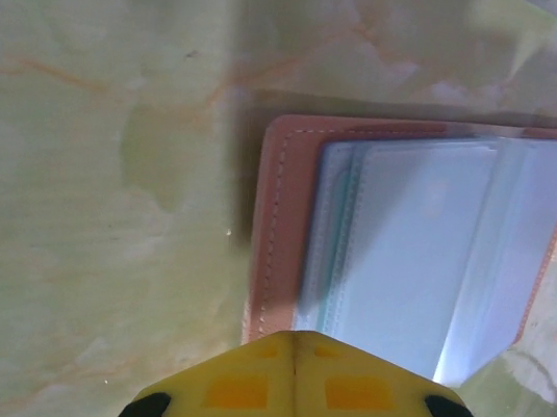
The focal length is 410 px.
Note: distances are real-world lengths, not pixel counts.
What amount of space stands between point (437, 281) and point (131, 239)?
0.090 metres

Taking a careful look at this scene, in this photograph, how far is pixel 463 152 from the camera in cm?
10.7

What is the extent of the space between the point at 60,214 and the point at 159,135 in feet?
0.070

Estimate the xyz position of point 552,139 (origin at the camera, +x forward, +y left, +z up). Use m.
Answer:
(0.144, -0.099, 0.025)

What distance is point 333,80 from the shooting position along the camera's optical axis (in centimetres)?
9.1

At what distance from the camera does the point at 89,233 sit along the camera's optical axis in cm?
7.3

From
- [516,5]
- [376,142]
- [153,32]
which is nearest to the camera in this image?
[153,32]

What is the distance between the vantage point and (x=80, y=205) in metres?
0.071

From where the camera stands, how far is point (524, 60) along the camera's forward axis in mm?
130

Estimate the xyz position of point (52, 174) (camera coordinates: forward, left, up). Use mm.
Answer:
(66, 36, 6)

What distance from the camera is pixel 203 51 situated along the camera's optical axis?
73 millimetres

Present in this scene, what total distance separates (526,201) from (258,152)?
0.105m

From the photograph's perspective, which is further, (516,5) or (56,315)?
(516,5)

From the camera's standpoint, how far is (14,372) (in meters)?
0.074

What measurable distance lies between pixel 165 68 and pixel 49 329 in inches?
2.02

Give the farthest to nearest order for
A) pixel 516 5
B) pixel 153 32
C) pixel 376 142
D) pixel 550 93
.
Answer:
pixel 550 93 → pixel 516 5 → pixel 376 142 → pixel 153 32

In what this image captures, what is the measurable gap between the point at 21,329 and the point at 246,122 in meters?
0.055

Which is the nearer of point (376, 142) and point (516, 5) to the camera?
point (376, 142)

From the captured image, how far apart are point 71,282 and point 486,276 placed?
12.9 centimetres

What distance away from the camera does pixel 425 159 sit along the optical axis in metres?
0.099

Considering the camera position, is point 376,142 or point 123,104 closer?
point 123,104

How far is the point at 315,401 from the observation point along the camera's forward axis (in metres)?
0.063

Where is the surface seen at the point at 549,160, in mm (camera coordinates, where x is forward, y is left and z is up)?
(140, -96, 17)
